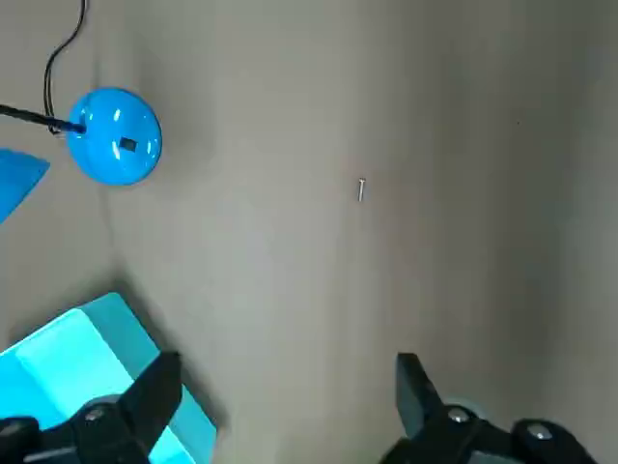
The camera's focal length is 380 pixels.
Prompt: What distance along the pointing axis separates the jaws from the long screw at x=361, y=189?
Options: 120 mm | 226 mm | 794 mm | 423 mm
Response: 423 mm

Prompt: To point the jaws dead-on at the long screw at x=361, y=189, how much should they move horizontally and vertically in the end effector's frame?
Options: right by 78 mm, up by 69 mm | left by 78 mm, down by 69 mm | left by 78 mm, up by 69 mm | right by 78 mm, down by 69 mm
Response: right by 78 mm, up by 69 mm

